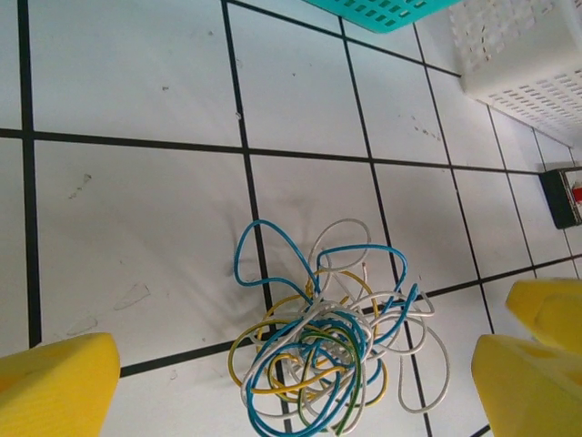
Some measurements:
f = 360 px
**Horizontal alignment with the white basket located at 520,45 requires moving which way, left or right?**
Right

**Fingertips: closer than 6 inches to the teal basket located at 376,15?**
No

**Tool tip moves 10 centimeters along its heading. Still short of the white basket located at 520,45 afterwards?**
Yes

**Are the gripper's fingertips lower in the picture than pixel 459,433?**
No

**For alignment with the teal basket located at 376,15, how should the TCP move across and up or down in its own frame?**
Right: 2.5 inches; up: 3.6 inches

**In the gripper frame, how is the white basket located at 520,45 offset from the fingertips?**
Right: 7.4 inches; up: 2.8 inches; forward: 10.3 inches

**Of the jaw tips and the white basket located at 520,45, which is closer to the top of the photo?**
The white basket located at 520,45

